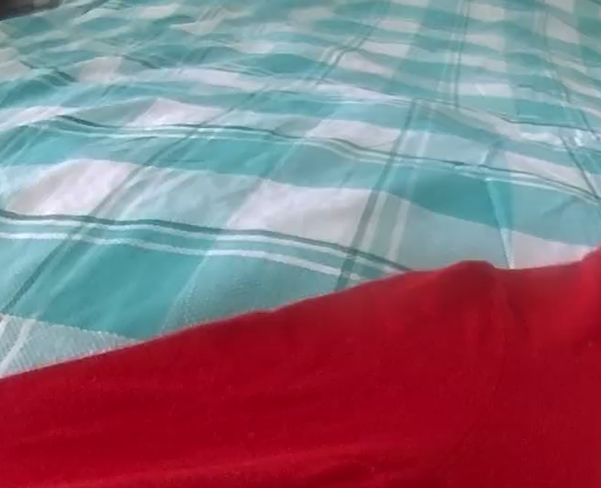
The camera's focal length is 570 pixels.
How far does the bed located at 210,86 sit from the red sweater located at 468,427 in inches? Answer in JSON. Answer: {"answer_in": 21.0}
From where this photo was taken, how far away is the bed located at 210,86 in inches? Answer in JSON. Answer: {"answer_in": 25.6}
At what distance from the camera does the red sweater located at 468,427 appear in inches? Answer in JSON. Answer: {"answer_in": 8.7}
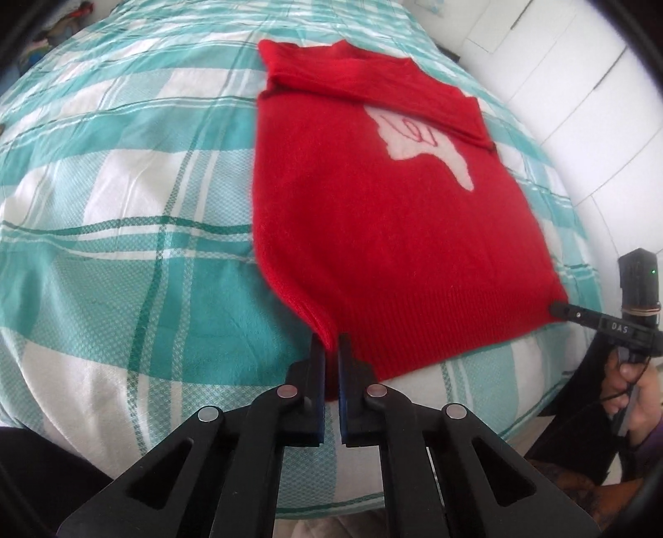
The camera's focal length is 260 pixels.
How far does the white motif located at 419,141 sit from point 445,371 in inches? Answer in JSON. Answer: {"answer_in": 8.9}
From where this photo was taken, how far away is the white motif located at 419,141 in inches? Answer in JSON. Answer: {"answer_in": 9.3}
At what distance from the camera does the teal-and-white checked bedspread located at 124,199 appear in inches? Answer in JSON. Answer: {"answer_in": 5.1}
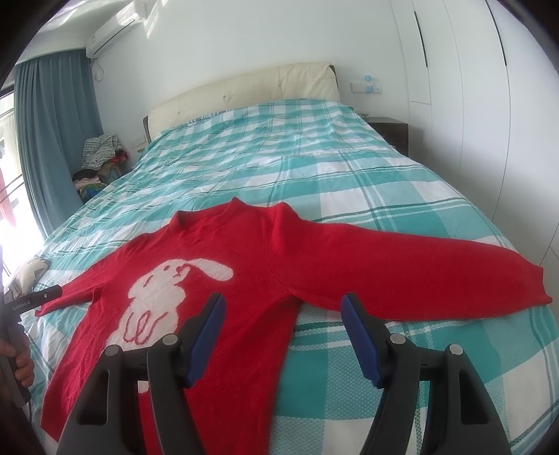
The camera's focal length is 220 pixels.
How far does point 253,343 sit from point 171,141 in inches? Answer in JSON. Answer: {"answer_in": 64.1}
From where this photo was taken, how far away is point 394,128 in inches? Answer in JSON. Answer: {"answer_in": 46.6}
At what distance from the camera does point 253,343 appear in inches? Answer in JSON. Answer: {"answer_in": 7.2}
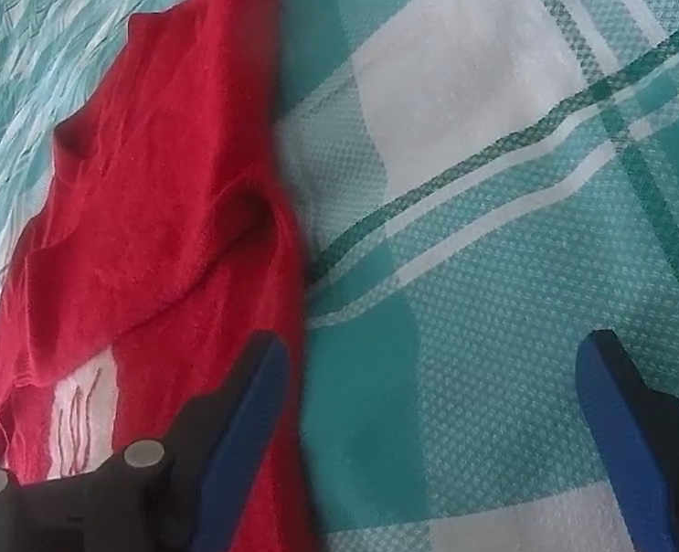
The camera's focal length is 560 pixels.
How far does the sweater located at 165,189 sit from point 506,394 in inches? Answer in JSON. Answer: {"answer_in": 7.5}
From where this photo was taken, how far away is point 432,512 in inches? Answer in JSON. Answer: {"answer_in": 5.1}
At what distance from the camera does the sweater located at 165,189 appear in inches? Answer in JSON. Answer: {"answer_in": 10.1}
